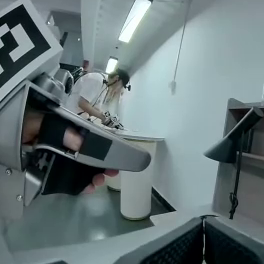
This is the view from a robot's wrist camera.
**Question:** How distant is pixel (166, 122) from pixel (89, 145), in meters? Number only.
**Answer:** 1.58

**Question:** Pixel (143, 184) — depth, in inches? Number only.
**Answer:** 51

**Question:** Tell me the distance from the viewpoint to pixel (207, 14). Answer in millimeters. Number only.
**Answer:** 1173

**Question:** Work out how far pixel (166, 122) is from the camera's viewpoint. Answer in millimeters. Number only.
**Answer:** 1652

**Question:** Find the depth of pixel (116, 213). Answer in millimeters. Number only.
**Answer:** 1399

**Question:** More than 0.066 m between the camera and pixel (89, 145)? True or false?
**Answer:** true

